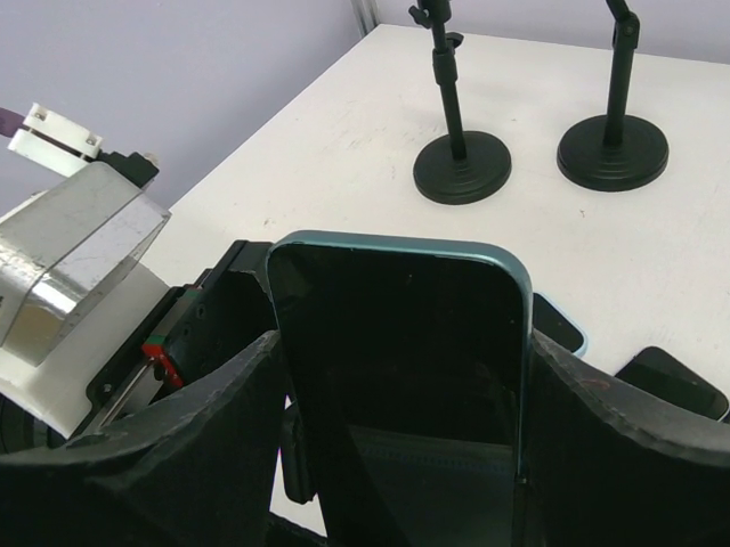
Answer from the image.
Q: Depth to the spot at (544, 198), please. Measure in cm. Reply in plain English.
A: The camera's distance to the spot at (544, 198) comes out to 51.2 cm.
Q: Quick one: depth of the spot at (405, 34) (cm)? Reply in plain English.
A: The spot at (405, 34) has a depth from the camera of 82.8 cm.
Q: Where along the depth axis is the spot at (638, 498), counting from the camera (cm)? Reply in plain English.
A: The depth of the spot at (638, 498) is 6.2 cm.
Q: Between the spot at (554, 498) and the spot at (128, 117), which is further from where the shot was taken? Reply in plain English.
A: Of the spot at (128, 117) and the spot at (554, 498), the more distant from the viewpoint is the spot at (128, 117).
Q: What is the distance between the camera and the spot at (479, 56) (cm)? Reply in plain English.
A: The camera depth at the spot at (479, 56) is 72.3 cm.
